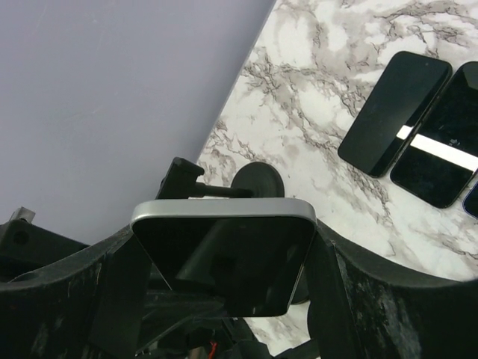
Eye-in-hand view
Query: What would you say the width of the phone @ (412, 78) is?
A) 21 centimeters B) 12 centimeters C) 4 centimeters D) 7 centimeters
Result: D
Query: Work out how far the phone @ (412, 78) is from the camera's viewpoint.
A) 74 centimeters B) 34 centimeters C) 15 centimeters D) 7 centimeters
Result: B
